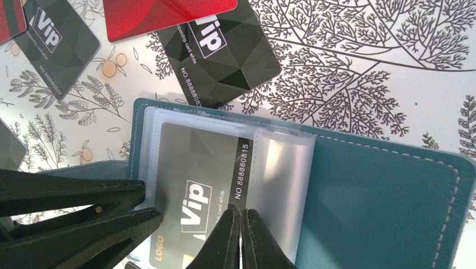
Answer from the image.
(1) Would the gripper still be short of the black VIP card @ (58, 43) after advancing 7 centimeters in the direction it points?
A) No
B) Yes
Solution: B
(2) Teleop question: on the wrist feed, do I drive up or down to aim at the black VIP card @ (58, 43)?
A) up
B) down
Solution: A
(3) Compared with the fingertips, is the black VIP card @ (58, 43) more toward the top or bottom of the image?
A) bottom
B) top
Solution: B
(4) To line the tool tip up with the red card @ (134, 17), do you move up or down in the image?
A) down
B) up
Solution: B
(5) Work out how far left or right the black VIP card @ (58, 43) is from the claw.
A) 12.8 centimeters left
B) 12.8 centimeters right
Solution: A
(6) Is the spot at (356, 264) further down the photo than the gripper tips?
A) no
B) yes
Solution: B
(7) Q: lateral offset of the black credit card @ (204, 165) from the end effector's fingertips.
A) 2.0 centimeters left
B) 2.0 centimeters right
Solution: A
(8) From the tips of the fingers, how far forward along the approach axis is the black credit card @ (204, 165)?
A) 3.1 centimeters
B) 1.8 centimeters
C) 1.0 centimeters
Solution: A
